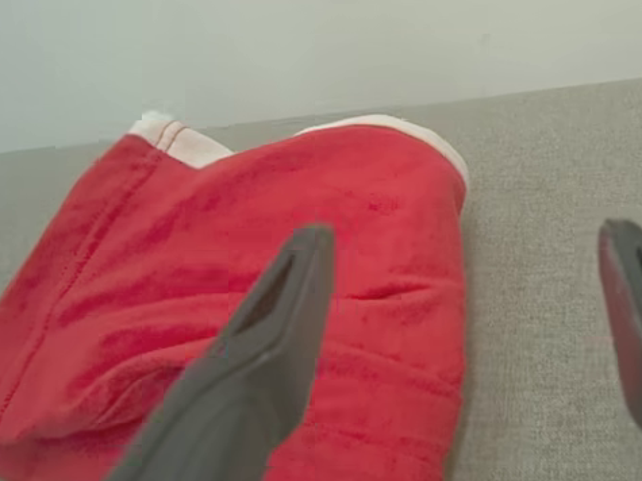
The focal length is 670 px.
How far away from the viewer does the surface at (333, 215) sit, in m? 0.248
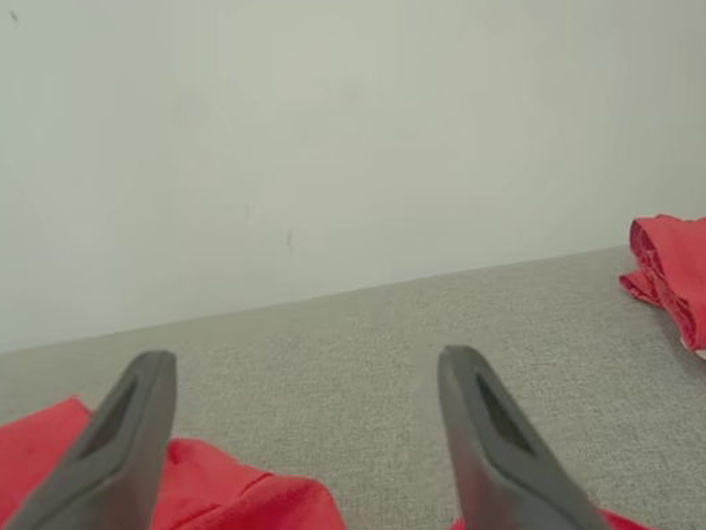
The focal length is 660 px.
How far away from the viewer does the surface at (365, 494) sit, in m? 0.261
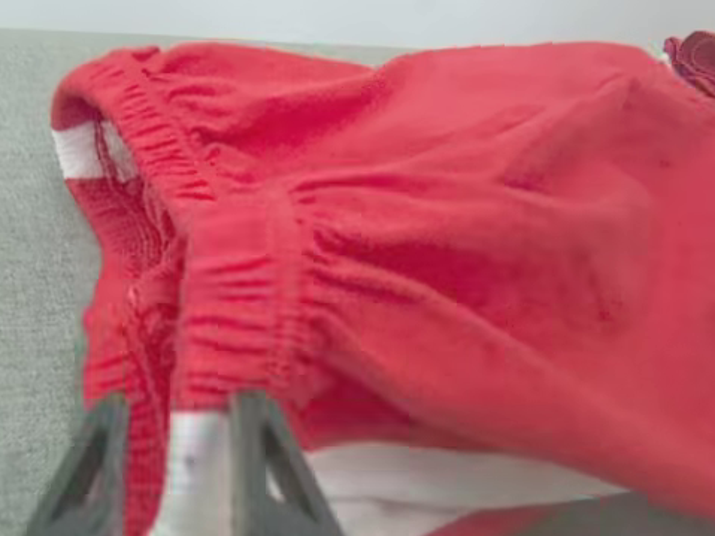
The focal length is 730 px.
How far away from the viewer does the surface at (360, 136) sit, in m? 0.241
